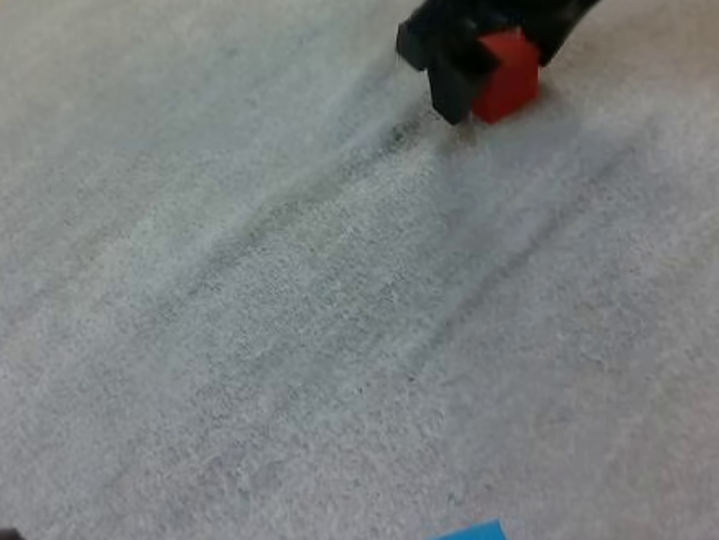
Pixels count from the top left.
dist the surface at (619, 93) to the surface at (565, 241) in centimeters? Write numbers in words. fourteen centimetres
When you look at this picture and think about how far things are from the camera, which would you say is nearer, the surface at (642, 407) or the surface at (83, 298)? the surface at (642, 407)
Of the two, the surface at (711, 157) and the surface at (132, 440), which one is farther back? the surface at (711, 157)
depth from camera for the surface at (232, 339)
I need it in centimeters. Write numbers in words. fifty-three centimetres
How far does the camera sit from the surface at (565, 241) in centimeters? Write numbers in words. fifty-six centimetres
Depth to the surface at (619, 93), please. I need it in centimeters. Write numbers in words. sixty-four centimetres
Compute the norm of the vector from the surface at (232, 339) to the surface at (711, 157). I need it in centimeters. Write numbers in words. thirty centimetres
